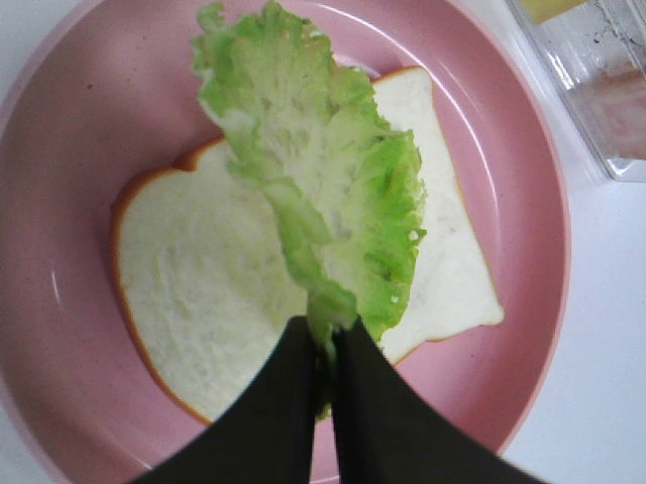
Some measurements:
farther of the spot at (530, 367) and the spot at (106, 163): The spot at (530, 367).
the spot at (166, 125) or the spot at (522, 78) in front: The spot at (166, 125).
lens-to-spot at (617, 45) distance: 212 millimetres.
